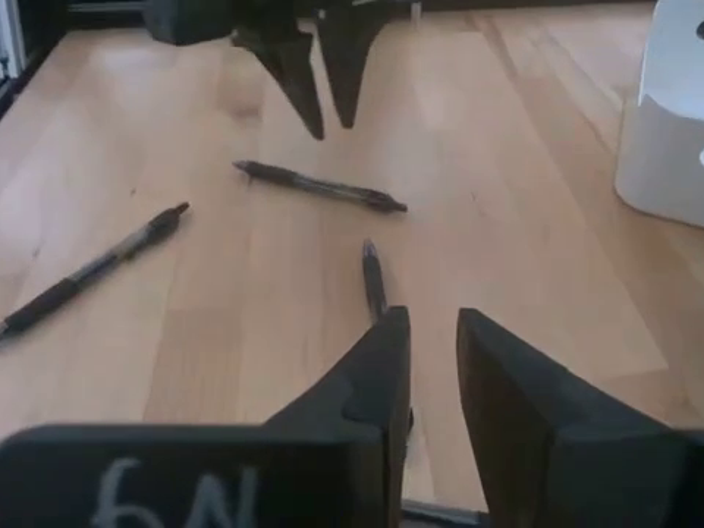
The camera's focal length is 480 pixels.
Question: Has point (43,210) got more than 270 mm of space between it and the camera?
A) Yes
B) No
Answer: A)

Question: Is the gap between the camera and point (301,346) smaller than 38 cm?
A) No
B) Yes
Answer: B)

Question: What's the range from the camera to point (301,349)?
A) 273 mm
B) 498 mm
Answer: A)

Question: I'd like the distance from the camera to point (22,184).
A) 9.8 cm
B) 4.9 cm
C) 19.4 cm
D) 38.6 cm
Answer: D)

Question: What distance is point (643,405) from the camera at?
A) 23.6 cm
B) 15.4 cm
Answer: A)

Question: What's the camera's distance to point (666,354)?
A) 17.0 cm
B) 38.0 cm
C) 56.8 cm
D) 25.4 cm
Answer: D)

